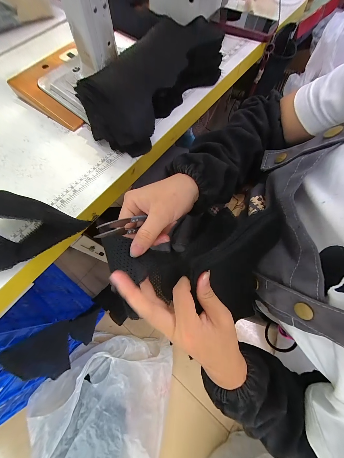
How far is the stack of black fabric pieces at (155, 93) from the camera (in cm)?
32.7
